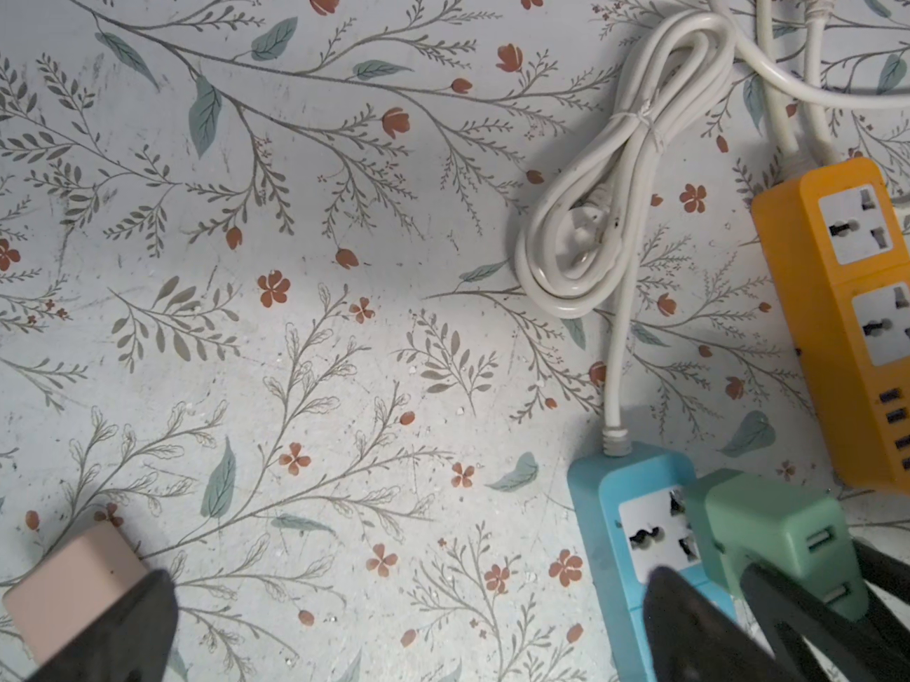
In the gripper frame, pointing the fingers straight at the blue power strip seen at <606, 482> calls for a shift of 9.2 centimetres to the right and 6.8 centimetres down.
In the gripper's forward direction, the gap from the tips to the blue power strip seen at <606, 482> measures 10.0 centimetres.
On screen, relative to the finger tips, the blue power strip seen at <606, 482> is higher.
